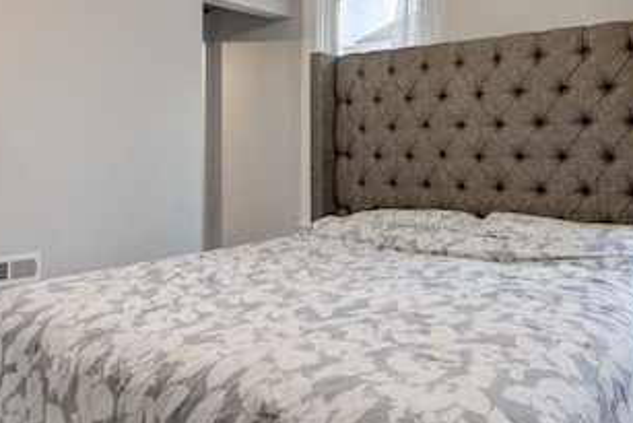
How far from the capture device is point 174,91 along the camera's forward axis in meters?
3.15

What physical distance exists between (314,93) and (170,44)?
32.0 inches

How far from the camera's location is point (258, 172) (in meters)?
3.92

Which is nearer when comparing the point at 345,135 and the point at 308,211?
the point at 345,135

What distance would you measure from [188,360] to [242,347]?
10 centimetres

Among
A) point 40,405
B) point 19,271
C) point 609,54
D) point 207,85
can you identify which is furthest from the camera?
point 207,85

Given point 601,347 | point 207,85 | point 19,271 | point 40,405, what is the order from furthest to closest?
point 207,85
point 19,271
point 40,405
point 601,347

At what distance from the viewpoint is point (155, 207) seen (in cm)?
313

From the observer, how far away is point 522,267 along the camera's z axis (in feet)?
6.24

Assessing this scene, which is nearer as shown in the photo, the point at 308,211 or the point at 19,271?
the point at 19,271

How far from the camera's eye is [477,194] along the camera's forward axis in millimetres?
2612

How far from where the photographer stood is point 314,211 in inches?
123

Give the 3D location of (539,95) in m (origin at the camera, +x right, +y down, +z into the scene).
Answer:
(0.97, -0.50, 2.42)

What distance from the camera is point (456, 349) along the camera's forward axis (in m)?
1.11

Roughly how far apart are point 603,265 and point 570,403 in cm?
105

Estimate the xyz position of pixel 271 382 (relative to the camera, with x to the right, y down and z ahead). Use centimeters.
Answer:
(-7, 28, 102)

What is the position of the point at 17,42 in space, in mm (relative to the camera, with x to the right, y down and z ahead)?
(-1289, -748, 2583)

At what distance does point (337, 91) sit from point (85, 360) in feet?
7.06

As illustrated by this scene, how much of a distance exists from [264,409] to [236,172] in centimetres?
317

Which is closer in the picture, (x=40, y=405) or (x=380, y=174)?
(x=40, y=405)

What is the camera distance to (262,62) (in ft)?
12.7

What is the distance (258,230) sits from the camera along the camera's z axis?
12.9 ft

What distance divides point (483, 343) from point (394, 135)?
6.12ft
